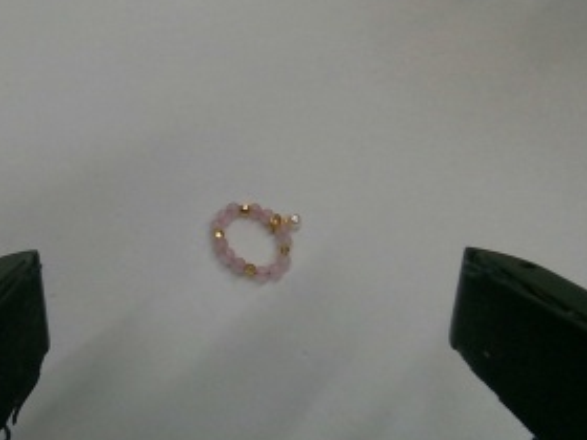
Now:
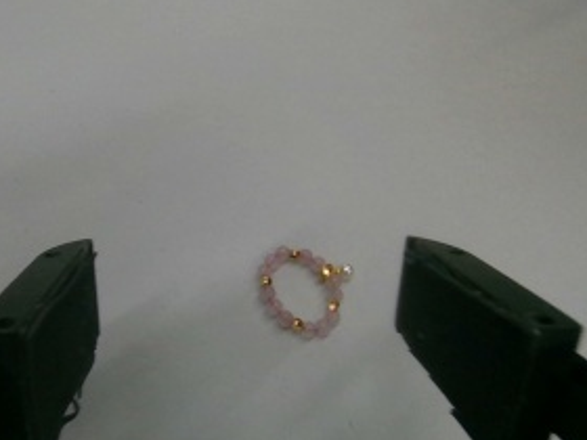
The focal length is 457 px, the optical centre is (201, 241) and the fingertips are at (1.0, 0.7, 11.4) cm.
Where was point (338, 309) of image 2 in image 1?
[288, 253]
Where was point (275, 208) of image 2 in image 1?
[224, 170]
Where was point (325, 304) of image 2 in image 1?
[277, 251]
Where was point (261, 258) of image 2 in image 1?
[213, 215]
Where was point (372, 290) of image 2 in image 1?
[319, 234]
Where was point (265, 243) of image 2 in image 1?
[216, 202]
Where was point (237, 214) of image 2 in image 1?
[189, 179]
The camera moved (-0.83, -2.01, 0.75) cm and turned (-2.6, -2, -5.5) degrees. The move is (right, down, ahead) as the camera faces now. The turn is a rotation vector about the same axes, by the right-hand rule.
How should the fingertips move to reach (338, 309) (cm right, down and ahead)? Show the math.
Same point in image 1: (288, 253)
Lens distortion: small
Without the rotation = (288, 253) rotated by (2.6, 2, 5.5) degrees = (304, 241)
Shift in y = 241 − 309 = -68 px
Pixels from centre = 241 − 241 = 0 px
Depth = (focal length × move down − pixels from centre × move ahead) ÷ shift = (457 × (-2.01) − 0 × 0.75) ÷ (-68) = (-918.57 − 0) ÷ (-68) = -918.57 ÷ (-68) = 13.5 cm
Right of the camera = (x − centre x) × depth ÷ focal length = (338 − 201) × 13.5 ÷ 457 = 4.0 cm
Down from the camera = (y − centre y) × depth ÷ focal length = (309 − 241) × 13.5 ÷ 457 = 2.0 cm
From the fingertips = (right, down, depth) − fingertips = (4.0, 2.0, 13.5) − (1.0, 0.7, 11.4) = (3.0, 1.3, 2.1) cm
Is that point where the fingertips would close? no
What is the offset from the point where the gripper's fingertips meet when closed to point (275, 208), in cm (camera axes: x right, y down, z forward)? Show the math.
Same point in image 1: (224, 170)
Lens distortion: small
Without the rotation = (224, 170) rotated by (2.6, 2, 5.5) degrees = (248, 152)
Shift in y = 152 − 208 = -56 px
Pixels from centre = 152 − 241 = -89 px
Depth = (focal length × move down − pixels from centre × move ahead) ÷ shift = (457 × (-2.01) − (-89) × 0.75) ÷ (-56) = (-918.57 − (-66.75)) ÷ (-56) = -851.82 ÷ (-56) = 15.2 cm
Right of the camera = (x − centre x) × depth ÷ focal length = (275 − 201) × 15.2 ÷ 457 = 2.5 cm
Down from the camera = (y − centre y) × depth ÷ focal length = (208 − 241) × 15.2 ÷ 457 = -1.1 cm
From the fingertips = (right, down, depth) − fingertips = (2.5, -1.1, 15.2) − (1.0, 0.7, 11.4) = (1.5, -1.8, 3.8) cm
Is that point where the fingertips would close? no
